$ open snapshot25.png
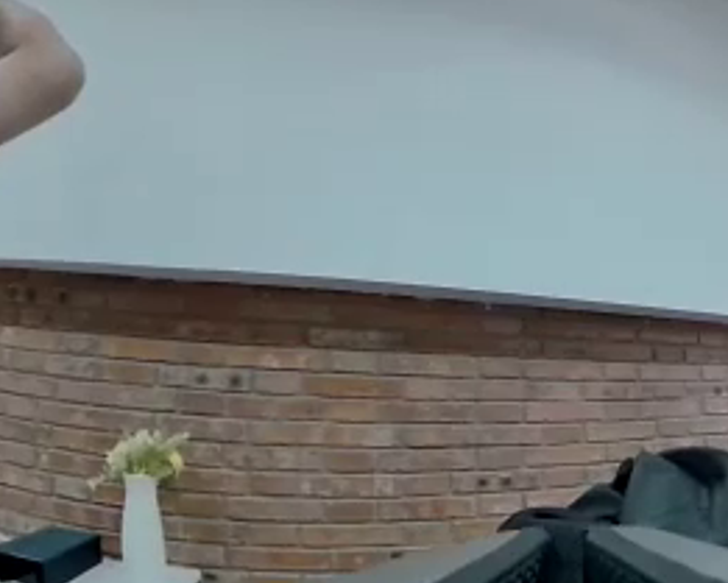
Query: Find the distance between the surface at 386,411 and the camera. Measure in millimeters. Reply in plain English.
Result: Looks like 1029 mm.
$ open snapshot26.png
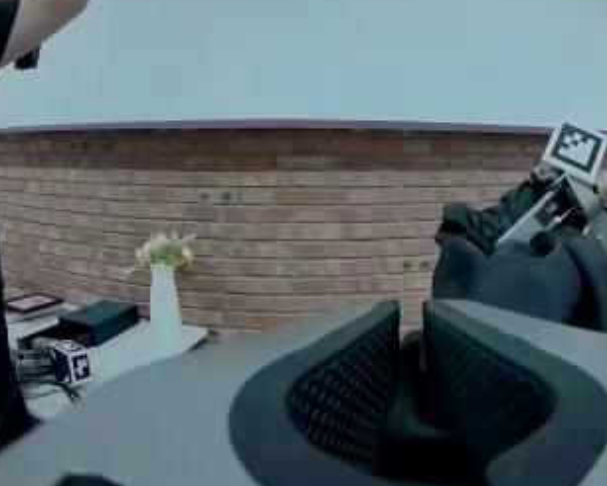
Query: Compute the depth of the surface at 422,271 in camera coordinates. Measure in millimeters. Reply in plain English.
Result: 966 mm.
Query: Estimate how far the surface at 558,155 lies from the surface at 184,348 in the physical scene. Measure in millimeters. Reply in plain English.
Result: About 1062 mm, straight-line.
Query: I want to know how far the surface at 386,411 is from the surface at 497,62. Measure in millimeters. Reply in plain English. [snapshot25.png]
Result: They're about 1033 mm apart.
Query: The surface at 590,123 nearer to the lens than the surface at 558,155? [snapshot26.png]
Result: No.
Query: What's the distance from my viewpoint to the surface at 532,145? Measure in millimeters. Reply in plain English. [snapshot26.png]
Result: I'd estimate 831 mm.
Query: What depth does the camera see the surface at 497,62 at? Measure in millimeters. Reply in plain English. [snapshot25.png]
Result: 1151 mm or so.
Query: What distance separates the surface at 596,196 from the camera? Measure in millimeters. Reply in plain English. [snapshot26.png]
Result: That's 217 mm.
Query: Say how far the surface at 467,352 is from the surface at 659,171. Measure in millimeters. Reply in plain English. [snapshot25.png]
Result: 812 mm
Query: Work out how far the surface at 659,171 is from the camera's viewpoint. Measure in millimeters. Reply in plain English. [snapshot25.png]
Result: Looks like 1032 mm.
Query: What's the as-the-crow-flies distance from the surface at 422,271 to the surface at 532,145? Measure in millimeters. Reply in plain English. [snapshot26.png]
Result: 636 mm
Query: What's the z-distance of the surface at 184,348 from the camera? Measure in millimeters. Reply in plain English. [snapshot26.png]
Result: 973 mm from the camera.
